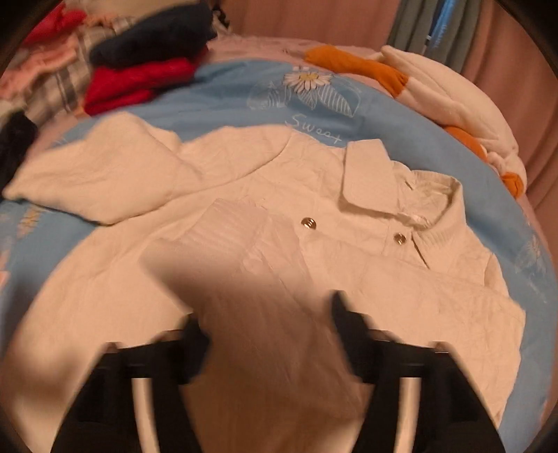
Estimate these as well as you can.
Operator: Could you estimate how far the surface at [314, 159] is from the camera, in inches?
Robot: I'd estimate 8.2 inches.
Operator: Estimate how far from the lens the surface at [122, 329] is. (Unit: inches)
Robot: Its depth is about 4.2 inches.
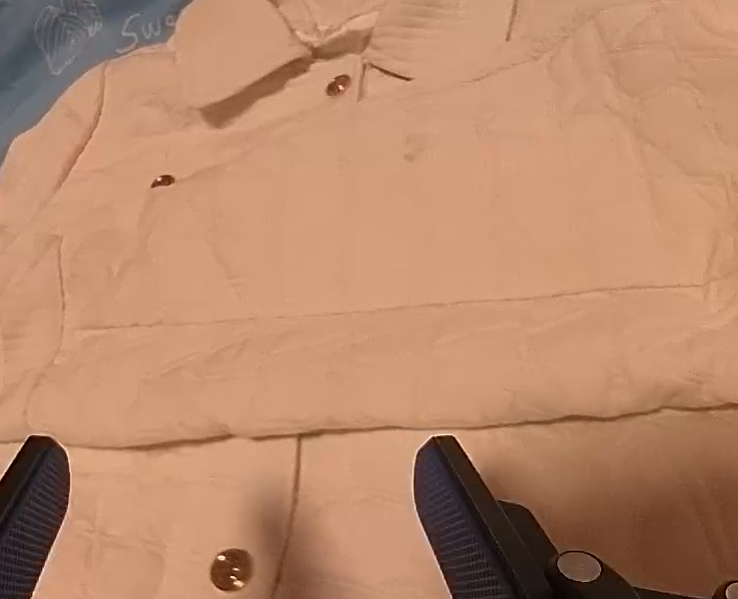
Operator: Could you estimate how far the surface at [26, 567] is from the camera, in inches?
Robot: I'd estimate 3.1 inches.
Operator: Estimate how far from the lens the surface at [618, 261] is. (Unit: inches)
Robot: Its depth is about 5.8 inches.
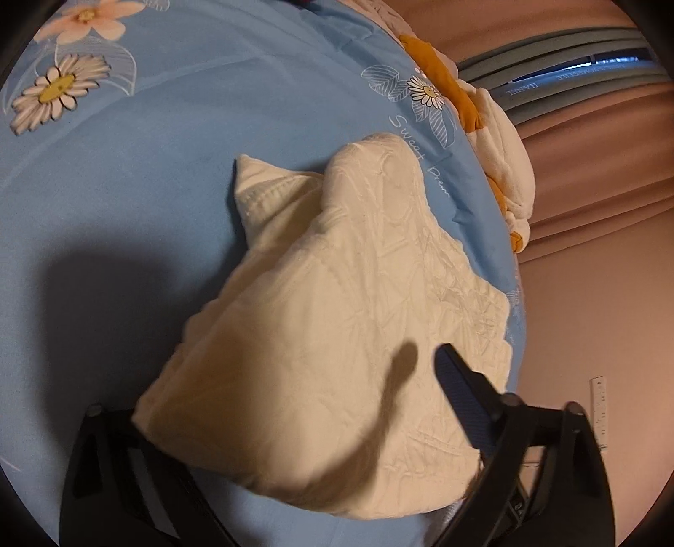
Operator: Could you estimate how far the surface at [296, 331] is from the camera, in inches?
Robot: I'd estimate 2.8 inches.
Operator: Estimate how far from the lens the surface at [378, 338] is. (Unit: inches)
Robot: Its depth is about 4.1 inches.
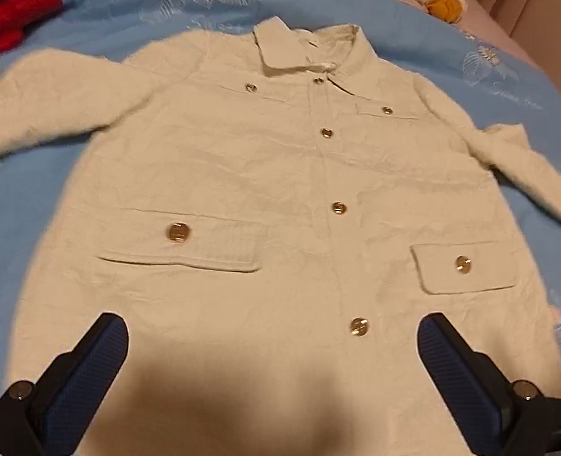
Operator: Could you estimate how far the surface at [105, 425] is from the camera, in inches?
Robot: I'd estimate 6.6 inches.
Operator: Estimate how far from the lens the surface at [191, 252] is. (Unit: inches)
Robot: Its depth is about 9.9 inches.
